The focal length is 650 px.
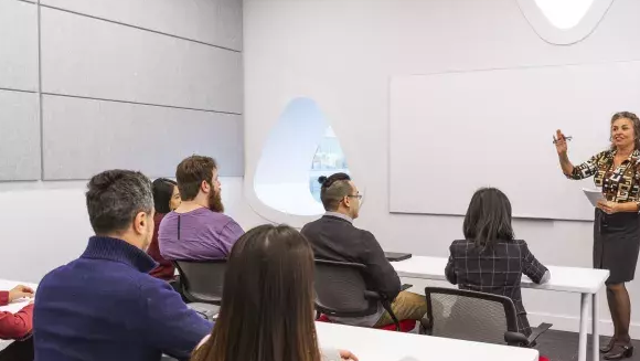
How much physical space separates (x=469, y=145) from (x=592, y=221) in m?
1.08

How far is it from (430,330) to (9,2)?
3.40 metres

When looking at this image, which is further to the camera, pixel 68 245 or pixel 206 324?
pixel 68 245

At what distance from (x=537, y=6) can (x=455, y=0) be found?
650 millimetres

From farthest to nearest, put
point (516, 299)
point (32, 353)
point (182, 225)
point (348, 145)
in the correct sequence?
point (348, 145) → point (182, 225) → point (516, 299) → point (32, 353)

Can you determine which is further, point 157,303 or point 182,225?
point 182,225

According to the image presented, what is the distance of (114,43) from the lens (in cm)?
494

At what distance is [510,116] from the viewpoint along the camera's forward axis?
481 cm

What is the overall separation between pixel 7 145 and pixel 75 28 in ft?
3.25

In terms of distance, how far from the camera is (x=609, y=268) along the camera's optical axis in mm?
3931

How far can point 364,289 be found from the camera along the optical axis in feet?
9.38

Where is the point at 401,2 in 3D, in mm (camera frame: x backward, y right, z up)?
(-5334, 670, 1464)

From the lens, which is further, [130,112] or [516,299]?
[130,112]

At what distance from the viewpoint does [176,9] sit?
545 centimetres

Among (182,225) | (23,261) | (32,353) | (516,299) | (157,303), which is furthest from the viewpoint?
(23,261)

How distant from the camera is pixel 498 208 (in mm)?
2651

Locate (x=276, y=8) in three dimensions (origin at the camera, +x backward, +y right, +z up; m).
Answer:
(-5.99, -0.40, 1.58)

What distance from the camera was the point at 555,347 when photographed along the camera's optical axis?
4.25m

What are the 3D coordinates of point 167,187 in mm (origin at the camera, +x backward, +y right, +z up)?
(-3953, -919, -41)

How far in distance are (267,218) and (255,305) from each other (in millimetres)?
4978

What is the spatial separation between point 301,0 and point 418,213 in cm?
219

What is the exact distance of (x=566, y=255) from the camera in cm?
462

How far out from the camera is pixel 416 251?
526 cm
